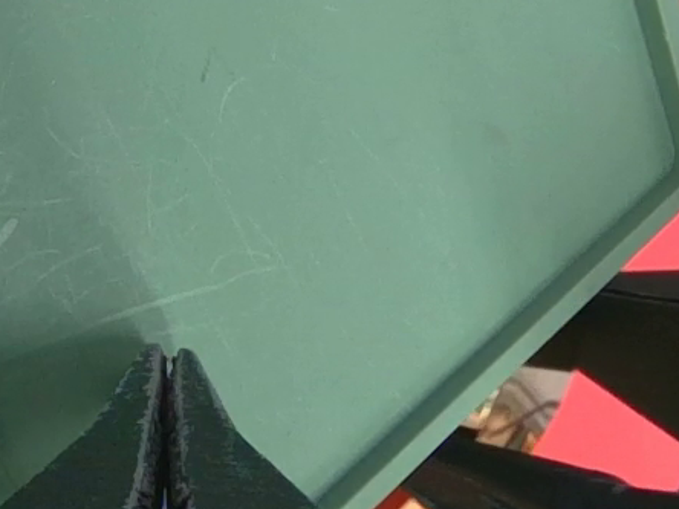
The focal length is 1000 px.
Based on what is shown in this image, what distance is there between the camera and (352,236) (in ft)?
0.586

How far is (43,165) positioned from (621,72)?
0.447 feet

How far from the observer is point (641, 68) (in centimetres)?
22.9

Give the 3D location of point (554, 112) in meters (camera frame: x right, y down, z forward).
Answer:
(0.042, -0.029, 0.211)

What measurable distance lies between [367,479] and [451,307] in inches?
1.49

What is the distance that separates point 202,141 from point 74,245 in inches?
1.11

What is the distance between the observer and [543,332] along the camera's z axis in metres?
0.211

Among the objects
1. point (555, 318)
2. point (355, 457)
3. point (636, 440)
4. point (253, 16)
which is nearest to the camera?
point (253, 16)

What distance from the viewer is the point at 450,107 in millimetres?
192

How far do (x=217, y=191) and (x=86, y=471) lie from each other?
7.2 cm

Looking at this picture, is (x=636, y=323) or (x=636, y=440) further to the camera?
(x=636, y=440)

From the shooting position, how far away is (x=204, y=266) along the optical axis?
0.516ft

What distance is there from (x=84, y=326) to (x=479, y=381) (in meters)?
0.086

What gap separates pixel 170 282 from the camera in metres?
0.152

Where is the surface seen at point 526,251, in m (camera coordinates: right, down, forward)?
(0.037, -0.001, 0.210)

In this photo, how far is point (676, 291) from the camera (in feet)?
0.890

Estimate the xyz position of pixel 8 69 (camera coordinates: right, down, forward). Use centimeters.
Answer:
(-4.6, -2.6, 13.1)

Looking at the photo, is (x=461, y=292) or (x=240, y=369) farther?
(x=461, y=292)

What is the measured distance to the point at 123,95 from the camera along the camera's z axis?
144mm

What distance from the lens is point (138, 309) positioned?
0.148m

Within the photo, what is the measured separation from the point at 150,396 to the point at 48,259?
0.096 ft

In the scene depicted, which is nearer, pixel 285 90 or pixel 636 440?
pixel 285 90

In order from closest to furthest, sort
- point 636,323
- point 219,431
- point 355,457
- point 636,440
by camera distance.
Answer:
point 219,431 < point 355,457 < point 636,323 < point 636,440
